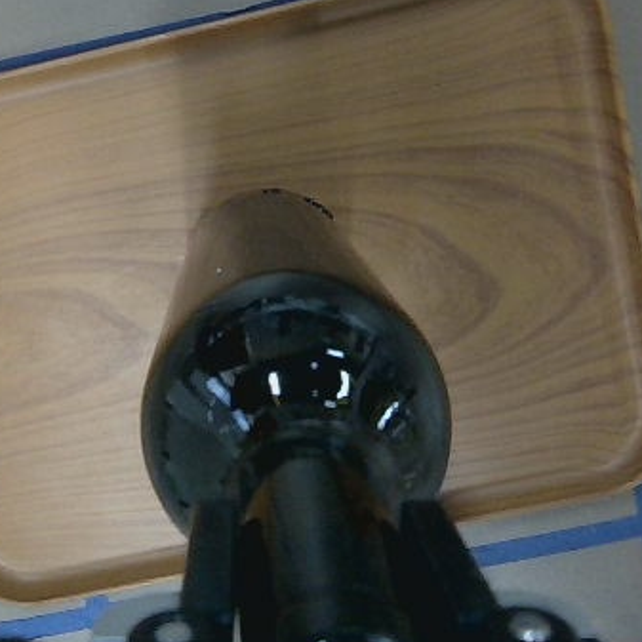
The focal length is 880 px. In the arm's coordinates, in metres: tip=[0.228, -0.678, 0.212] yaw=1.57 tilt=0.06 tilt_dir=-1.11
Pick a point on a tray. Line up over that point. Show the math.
Tray: pixel (442, 103)
Going straight down, the gripper lands at: (309, 307)
Gap right in the picture ≈ 0.054 m
Gap up in the picture ≈ 0.084 m
Picture right, in the arm's axes = (cos(yaw), sin(yaw)) = (cos(1.57), sin(1.57)) = (0.001, 1.000)
Picture up, in the arm's axes = (-sin(yaw), cos(yaw)) = (-1.000, 0.001)
Move = gap right * picture right + gap up * picture up = 0.054 * (0.001, 1.000) + 0.084 * (-1.000, 0.001) = (-0.084, 0.054) m
New position = tip + move = (0.228, -0.678) + (-0.084, 0.054) = (0.144, -0.624) m
Length of the move = sqrt((-0.084)^2 + 0.054^2) = 0.100 m
Lined up to begin with (within 0.02 m)? 0.100 >= 0.02, so no
